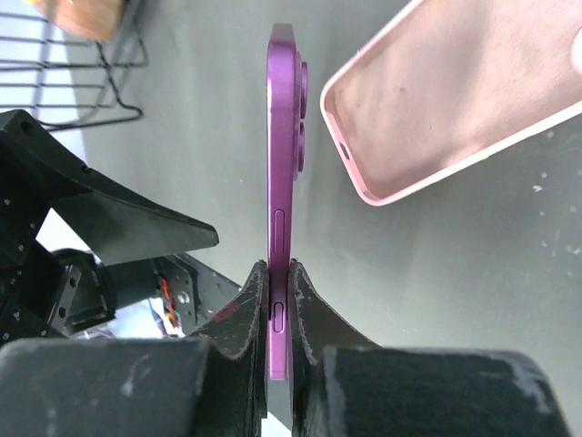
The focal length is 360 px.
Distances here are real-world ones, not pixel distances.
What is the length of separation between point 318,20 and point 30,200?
184 millimetres

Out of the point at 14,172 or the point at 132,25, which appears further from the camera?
the point at 132,25

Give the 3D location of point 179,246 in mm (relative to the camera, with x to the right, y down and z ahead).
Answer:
(-69, 15, 220)

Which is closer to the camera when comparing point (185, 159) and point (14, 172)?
point (14, 172)

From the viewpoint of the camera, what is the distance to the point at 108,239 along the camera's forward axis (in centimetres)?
21.0

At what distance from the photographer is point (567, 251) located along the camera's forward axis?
0.475 feet

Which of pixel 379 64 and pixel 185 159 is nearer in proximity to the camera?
pixel 379 64

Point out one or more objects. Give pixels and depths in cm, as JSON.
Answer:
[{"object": "purple phone", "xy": [282, 173], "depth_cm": 10.4}, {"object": "empty pink phone case", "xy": [455, 100], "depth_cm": 16.0}]

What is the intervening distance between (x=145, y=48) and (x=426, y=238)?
33.5 cm

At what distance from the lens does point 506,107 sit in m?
0.15

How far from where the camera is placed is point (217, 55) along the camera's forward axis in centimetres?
27.9

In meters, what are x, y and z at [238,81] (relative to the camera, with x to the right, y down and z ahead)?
(-0.039, -0.106, 0.268)

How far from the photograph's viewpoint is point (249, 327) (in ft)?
0.27

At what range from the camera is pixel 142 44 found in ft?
1.19

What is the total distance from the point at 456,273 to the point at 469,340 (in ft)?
0.12

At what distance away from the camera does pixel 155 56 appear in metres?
0.35

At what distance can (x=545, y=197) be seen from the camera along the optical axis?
0.15 meters

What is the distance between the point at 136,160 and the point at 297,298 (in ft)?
1.33
